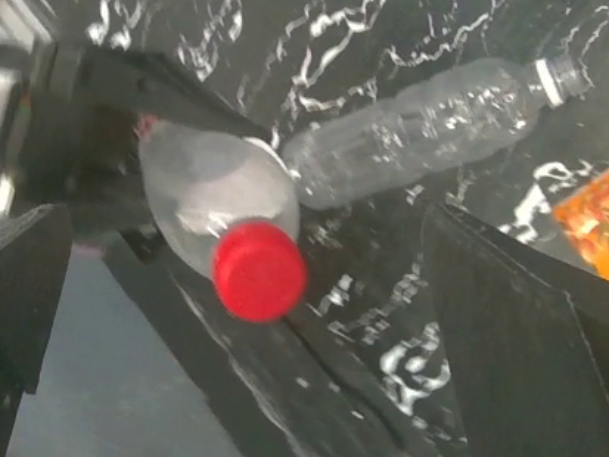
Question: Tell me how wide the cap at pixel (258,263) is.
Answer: roughly 3.0 centimetres

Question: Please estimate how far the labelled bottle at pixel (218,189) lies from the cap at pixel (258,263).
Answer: roughly 5.8 centimetres

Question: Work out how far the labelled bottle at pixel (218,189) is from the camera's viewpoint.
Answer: roughly 26.7 centimetres

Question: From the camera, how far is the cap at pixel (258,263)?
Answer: roughly 21.5 centimetres

